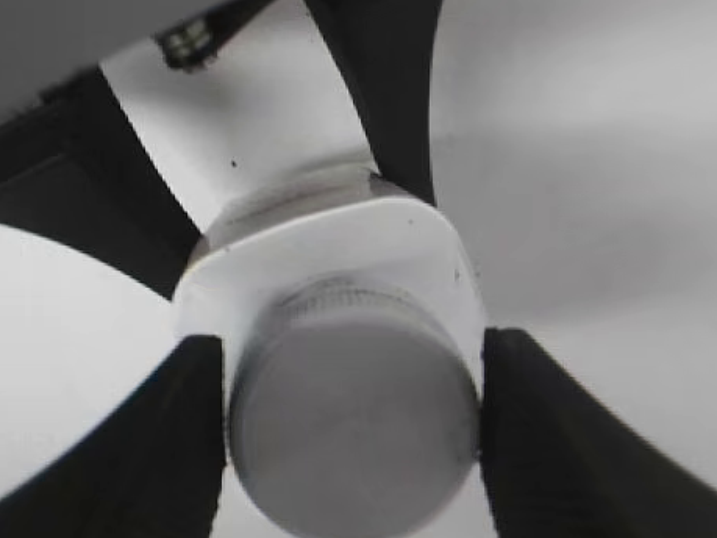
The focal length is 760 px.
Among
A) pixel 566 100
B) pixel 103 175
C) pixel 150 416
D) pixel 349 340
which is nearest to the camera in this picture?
pixel 150 416

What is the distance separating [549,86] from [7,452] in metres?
0.209

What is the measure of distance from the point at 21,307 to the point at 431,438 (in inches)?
6.94

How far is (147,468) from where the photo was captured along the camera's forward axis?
3.32 inches

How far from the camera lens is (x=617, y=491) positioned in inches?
3.03

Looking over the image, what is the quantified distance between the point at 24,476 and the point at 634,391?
0.658 ft

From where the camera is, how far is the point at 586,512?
0.248ft

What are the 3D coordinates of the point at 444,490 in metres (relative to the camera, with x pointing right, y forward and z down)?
(0.013, 0.119, 0.033)

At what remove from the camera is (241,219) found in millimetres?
163

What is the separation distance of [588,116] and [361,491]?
0.535ft

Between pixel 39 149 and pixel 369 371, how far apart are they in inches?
2.73

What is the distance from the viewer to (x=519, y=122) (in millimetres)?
240

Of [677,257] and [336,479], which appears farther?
[677,257]

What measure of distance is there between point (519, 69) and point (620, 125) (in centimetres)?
3.7

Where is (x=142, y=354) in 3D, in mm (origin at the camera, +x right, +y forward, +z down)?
(-69, 249, 27)

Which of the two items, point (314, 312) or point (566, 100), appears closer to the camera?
point (314, 312)

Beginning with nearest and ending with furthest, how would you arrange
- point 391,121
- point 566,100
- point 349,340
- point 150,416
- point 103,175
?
point 150,416, point 349,340, point 103,175, point 391,121, point 566,100

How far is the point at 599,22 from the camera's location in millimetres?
235

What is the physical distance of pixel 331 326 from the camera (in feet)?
0.368

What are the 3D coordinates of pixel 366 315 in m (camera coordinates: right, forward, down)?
(0.001, 0.112, 0.007)

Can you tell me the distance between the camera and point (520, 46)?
0.774 ft

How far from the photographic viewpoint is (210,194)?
24.5cm

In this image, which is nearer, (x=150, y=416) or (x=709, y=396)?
(x=150, y=416)
